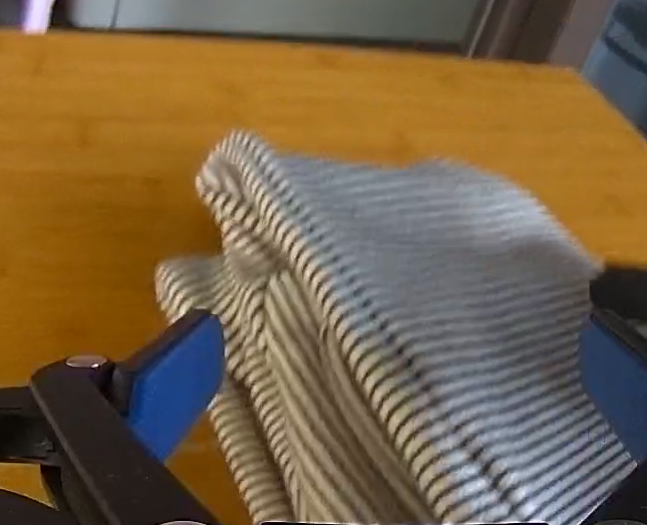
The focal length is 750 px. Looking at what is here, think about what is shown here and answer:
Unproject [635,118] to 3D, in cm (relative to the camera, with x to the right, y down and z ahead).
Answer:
(56.8, -25.4, 126.9)

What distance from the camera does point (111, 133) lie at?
0.346m

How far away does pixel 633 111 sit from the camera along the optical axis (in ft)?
4.153

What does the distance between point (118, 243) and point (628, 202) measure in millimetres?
301

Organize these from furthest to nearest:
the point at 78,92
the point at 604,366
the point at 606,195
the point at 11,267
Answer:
the point at 606,195
the point at 78,92
the point at 11,267
the point at 604,366

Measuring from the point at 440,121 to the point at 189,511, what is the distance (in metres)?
0.394

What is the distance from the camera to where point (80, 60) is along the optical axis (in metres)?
0.384

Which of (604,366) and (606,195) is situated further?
(606,195)

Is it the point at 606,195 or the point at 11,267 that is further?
the point at 606,195

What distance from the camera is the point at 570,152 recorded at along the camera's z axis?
45.7 cm

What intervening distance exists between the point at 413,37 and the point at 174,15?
1.744 feet

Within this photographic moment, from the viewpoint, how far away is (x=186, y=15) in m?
1.326

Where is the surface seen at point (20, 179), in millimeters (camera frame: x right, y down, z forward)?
(-132, -32, 306)

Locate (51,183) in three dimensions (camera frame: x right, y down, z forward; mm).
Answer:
(-119, -31, 311)

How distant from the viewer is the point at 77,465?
0.077 m

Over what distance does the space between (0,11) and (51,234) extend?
1.228 m

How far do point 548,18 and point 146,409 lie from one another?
855 millimetres

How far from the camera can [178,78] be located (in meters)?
0.397

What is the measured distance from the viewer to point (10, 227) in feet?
0.938

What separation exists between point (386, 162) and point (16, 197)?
0.625 ft

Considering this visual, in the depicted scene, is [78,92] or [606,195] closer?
[78,92]

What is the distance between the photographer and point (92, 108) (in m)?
0.357

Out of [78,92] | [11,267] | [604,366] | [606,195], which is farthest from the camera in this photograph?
[606,195]
